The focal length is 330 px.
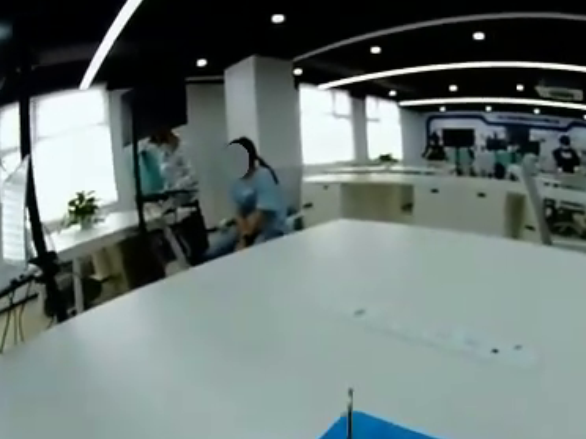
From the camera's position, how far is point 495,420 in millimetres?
209

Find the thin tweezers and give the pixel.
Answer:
(348, 422)

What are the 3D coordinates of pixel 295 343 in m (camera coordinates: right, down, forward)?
(0.001, 0.154, 0.394)

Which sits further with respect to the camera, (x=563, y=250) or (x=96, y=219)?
(x=96, y=219)

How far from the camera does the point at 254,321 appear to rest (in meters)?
0.465

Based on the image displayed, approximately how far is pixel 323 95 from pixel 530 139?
3.517 meters

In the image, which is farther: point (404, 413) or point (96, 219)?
point (96, 219)

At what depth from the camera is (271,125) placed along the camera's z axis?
13.525 ft

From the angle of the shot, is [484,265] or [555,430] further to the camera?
[484,265]

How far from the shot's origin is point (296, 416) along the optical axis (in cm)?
26.5

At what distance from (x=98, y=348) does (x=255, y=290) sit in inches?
11.68

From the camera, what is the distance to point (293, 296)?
21.31 inches

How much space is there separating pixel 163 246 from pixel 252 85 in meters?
2.434

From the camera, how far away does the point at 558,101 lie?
3857 millimetres

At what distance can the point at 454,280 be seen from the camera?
522mm

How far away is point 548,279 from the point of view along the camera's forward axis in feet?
1.555

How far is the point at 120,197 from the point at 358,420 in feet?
14.839

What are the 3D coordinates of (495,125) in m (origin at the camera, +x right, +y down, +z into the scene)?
(3.197, -1.736, 4.631)
